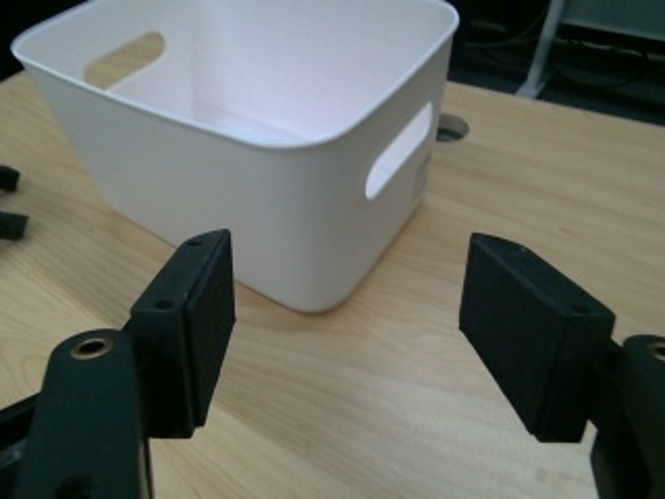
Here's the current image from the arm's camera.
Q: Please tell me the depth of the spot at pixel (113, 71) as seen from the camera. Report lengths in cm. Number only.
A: 56.5
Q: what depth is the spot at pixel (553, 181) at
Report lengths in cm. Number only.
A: 38.9
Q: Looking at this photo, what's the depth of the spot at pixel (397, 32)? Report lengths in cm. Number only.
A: 31.9
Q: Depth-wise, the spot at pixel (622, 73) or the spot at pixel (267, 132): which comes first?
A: spot at pixel (267, 132)
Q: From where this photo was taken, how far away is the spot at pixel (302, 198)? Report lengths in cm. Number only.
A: 22.2
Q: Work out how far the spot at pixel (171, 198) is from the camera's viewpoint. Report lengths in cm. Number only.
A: 28.8
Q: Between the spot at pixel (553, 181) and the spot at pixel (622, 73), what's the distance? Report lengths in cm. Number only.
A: 170.3
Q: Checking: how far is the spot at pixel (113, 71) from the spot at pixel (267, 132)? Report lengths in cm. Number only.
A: 27.5
